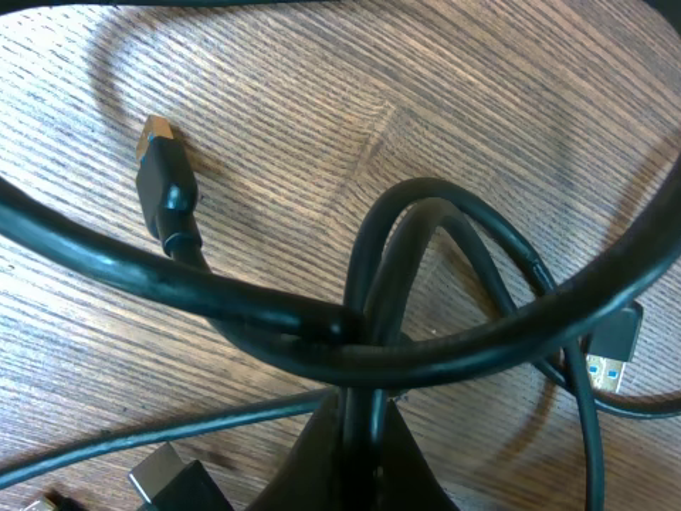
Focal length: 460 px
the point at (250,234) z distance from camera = 130 millimetres
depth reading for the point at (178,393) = 139 millimetres
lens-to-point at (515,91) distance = 131 millimetres
